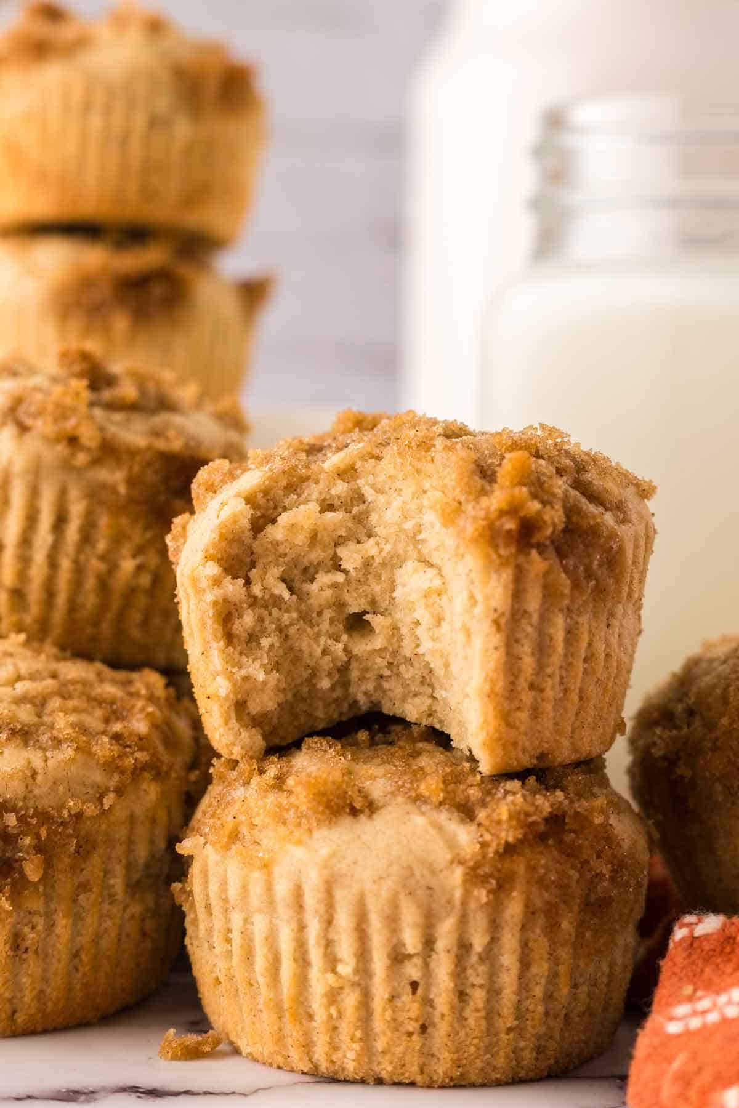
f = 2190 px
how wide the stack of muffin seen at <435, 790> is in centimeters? Somewhere near 5.7 centimetres.
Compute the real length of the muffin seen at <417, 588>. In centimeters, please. It comes to about 6.8 centimetres.
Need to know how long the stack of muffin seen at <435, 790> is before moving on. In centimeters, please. Best guess, 9.8 centimetres.
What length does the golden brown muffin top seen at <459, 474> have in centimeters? It comes to about 6.5 centimetres.
